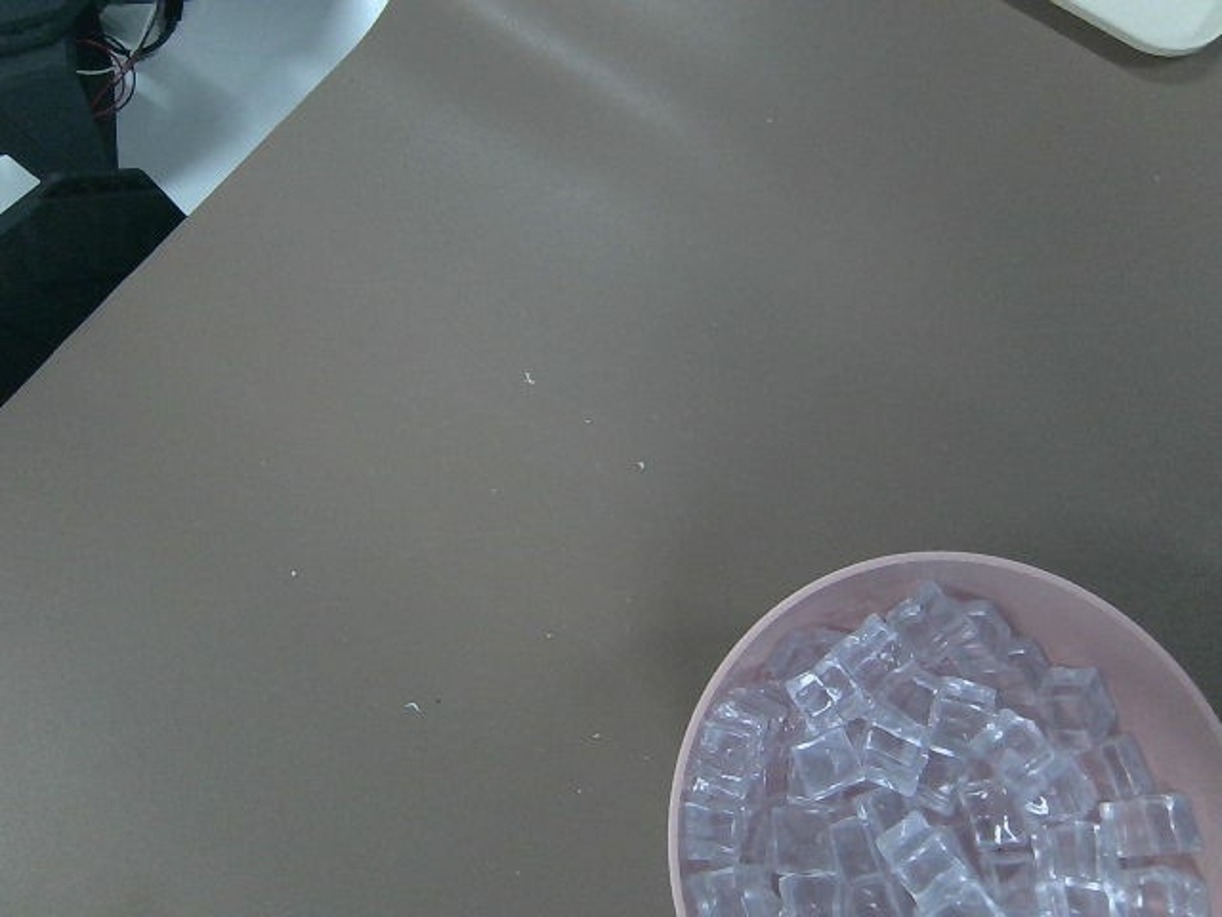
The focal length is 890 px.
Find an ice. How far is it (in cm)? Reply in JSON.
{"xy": [1142, 826], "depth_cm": 33.1}
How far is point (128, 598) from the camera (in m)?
0.43
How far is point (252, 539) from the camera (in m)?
0.43
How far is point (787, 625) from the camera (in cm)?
34.6
